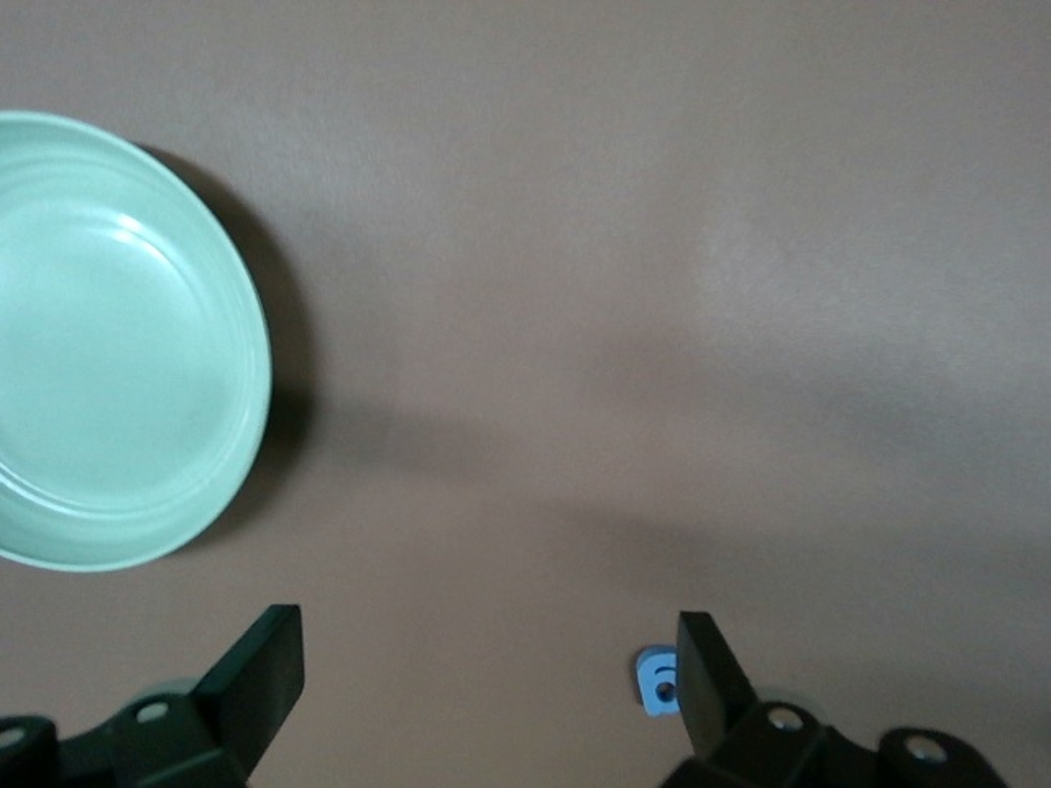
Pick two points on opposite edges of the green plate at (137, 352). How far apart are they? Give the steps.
Actual size ≈ 18.0 cm
Edge pixels: (135, 148), (135, 563)
Size in pixels = 563 − 148 = 415 px
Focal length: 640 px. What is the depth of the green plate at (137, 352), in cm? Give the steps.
Depth = focal length × actual size ÷ size in pixels = 640 × 18.0 ÷ 415 = 27.8 cm
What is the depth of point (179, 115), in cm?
27.7
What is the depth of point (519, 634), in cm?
31.4
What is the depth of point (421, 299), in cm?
28.6
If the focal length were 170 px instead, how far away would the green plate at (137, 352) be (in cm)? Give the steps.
Depth = focal length × actual size ÷ size in pixels = 170 × 18.0 ÷ 415 = 7.4 cm
